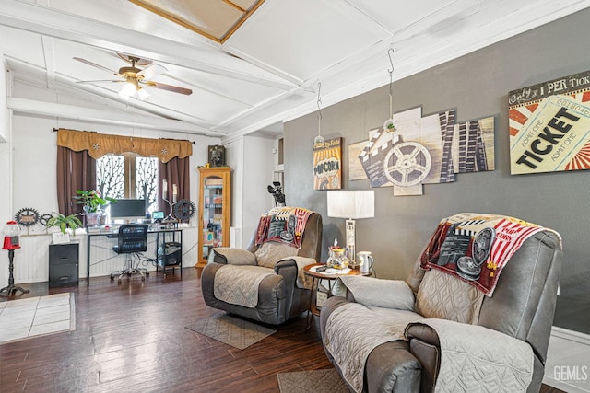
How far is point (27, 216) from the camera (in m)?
4.85
